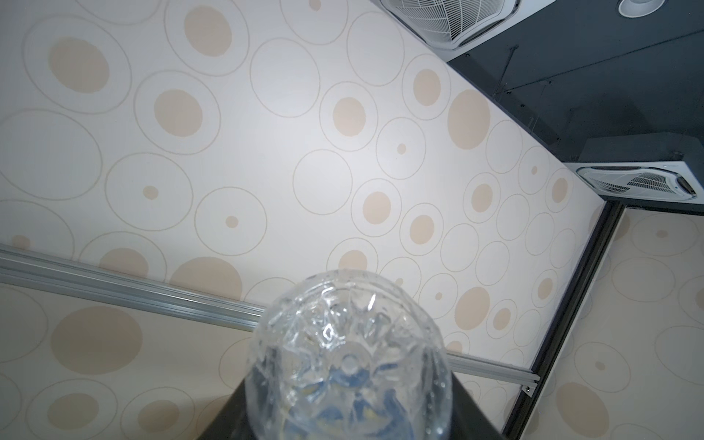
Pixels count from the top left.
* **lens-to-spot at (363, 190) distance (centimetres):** 45
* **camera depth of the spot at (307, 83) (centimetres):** 39
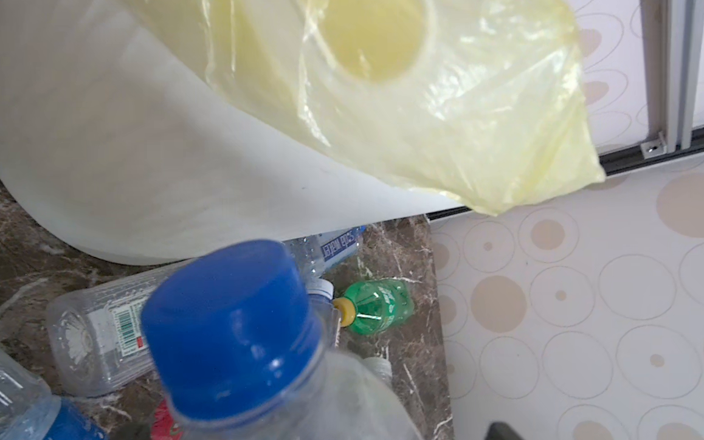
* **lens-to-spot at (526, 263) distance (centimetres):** 84
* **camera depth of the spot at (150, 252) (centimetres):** 26
